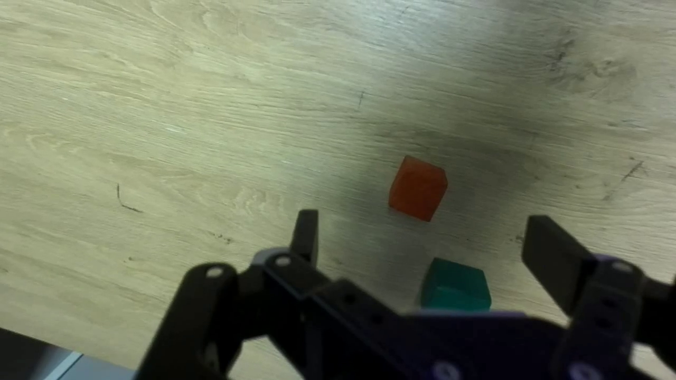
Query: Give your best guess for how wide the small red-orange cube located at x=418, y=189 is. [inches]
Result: roughly 1.8 in
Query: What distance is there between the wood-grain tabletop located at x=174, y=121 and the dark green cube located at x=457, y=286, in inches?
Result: roughly 12.4 in
